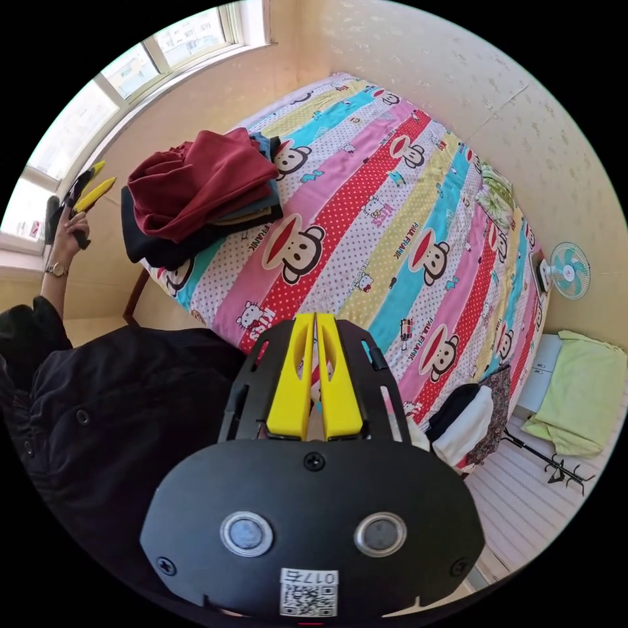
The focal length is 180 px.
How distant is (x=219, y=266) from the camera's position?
1.817 ft

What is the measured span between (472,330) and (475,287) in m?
0.20

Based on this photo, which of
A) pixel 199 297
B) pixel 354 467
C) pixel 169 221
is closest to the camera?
pixel 354 467

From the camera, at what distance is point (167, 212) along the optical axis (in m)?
0.36

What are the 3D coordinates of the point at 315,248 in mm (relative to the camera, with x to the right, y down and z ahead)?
(8, -233, 577)

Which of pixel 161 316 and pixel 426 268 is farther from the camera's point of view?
pixel 161 316

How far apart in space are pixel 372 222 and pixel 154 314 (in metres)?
1.66

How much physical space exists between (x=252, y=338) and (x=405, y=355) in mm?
550

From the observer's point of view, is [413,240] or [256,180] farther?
[413,240]

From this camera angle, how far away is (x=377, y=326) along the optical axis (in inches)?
23.92

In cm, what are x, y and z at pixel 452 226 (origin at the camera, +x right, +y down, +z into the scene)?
(62.7, -42.1, 61.8)

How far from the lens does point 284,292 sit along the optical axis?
576mm

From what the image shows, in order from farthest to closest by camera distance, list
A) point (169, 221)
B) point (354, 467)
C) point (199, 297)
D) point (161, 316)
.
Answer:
1. point (161, 316)
2. point (199, 297)
3. point (169, 221)
4. point (354, 467)

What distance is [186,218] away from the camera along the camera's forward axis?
0.35 metres

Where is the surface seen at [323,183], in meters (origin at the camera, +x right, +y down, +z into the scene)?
(0.037, -0.501, 0.565)

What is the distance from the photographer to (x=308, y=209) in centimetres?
57.0

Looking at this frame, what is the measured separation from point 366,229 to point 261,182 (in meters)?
0.38

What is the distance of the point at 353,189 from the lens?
57.3 centimetres

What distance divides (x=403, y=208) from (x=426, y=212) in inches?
4.62

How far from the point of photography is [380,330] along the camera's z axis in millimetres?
610

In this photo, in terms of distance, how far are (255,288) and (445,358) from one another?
0.79 meters

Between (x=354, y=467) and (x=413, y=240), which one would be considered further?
(x=413, y=240)

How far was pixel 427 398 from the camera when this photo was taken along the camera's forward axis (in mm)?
639
